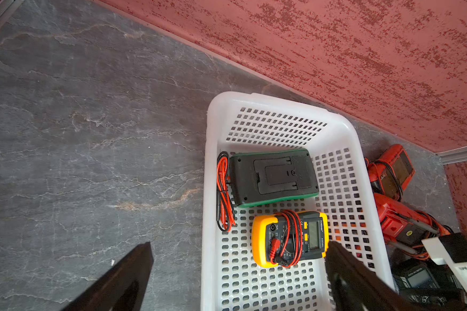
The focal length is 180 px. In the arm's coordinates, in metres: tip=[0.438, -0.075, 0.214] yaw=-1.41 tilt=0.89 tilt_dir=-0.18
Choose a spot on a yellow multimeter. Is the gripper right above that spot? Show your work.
Yellow multimeter: at (270, 225)
Going straight down, the gripper lands at: (188, 232)
Error right in the picture ≈ 0.107 m
Error up in the picture ≈ 0.007 m
Picture right, in the arm's axes = (cos(yaw), sin(yaw)) = (cos(-1.41), sin(-1.41)) = (0.160, -0.987)
Picture up, in the arm's axes = (-sin(yaw), cos(yaw)) = (0.987, 0.160)
Move = error right × picture right + error up × picture up = 0.107 × (0.160, -0.987) + 0.007 × (0.987, 0.160) = (0.024, -0.104) m
Target = tip + move = (0.438, -0.075) + (0.024, -0.104) = (0.462, -0.179) m
Distance to move = √(0.024² + (-0.104)²) = 0.107 m
Lined up (within 0.02 m)? 0.107 ≥ 0.02, so no
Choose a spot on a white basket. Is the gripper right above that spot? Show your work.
White basket: at (254, 122)
Going straight down, the gripper lands at: (188, 232)
Error right in the picture ≈ 0.079 m
Error up in the picture ≈ 0.150 m
Picture right, in the arm's axes = (cos(yaw), sin(yaw)) = (cos(-1.41), sin(-1.41)) = (0.160, -0.987)
Picture up, in the arm's axes = (-sin(yaw), cos(yaw)) = (0.987, 0.160)
Move = error right × picture right + error up × picture up = 0.079 × (0.160, -0.987) + 0.150 × (0.987, 0.160) = (0.161, -0.054) m
Target = tip + move = (0.438, -0.075) + (0.161, -0.054) = (0.599, -0.129) m
Distance to move = √(0.161² + (-0.054)²) = 0.170 m
Lined up (within 0.02 m)? 0.170 ≥ 0.02, so no
